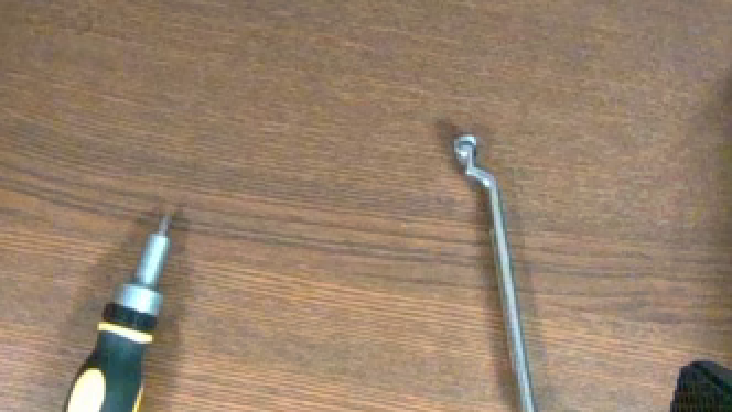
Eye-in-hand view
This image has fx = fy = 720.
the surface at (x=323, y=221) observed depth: 35 cm
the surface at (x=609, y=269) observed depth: 35 cm
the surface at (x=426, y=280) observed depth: 35 cm
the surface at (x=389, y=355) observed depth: 34 cm
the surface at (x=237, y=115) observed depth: 35 cm
